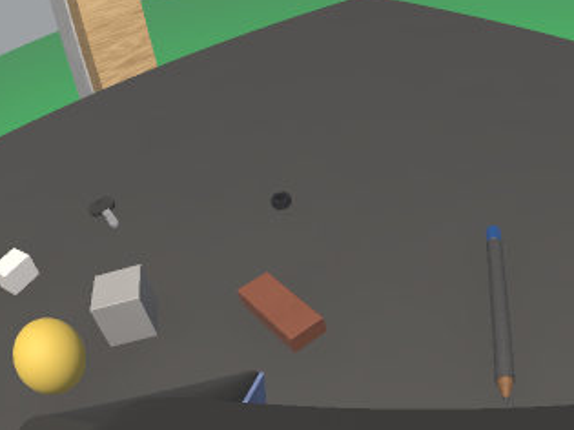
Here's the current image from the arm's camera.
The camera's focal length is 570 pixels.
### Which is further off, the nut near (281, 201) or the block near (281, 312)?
nut

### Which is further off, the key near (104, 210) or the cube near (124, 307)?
key

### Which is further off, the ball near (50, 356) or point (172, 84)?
point (172, 84)

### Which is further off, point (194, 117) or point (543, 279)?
point (194, 117)

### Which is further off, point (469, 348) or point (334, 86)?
point (334, 86)

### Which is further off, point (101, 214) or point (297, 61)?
point (297, 61)

